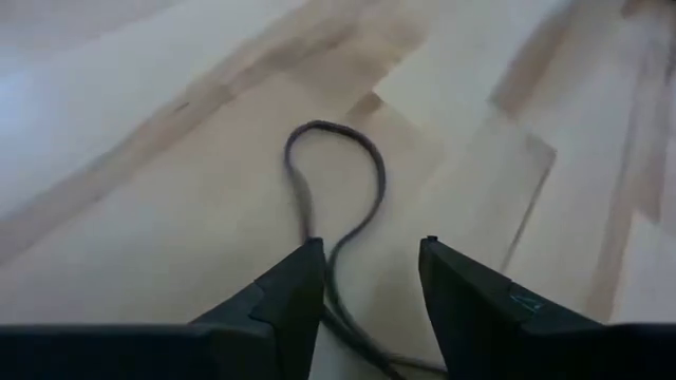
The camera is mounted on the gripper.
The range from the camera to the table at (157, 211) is 105 millimeters.
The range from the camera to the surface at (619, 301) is 135 millimeters.
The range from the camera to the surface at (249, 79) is 138 millimeters.
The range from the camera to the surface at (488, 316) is 65 millimeters.
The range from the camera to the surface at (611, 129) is 187 millimeters.
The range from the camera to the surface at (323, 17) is 167 millimeters.
